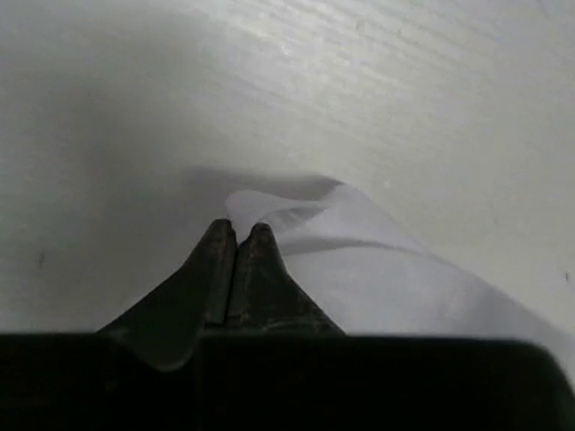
> From where the camera stands, is the spot at pixel 548,6 or the spot at pixel 109,21 closer?
The closer one is the spot at pixel 109,21.
> Depth reading at the spot at pixel 67,52?
Roughly 14.5 cm from the viewpoint.
> From the viewpoint of this shot, is the spot at pixel 18,265 under 10 cm away?
no
> Please tell me the depth of the spot at pixel 212,195 as seen from the camera.
It's about 16.3 cm away.
> I want to know how far the spot at pixel 245,227 is from the camera.
16.6 cm, roughly.
> If you stretched a string from the spot at pixel 18,265 straight to the spot at pixel 356,165, how long would it be?
approx 9.7 cm
> Could you estimate how far the spot at pixel 356,165 is from the camera?
I'd estimate 16.9 cm.
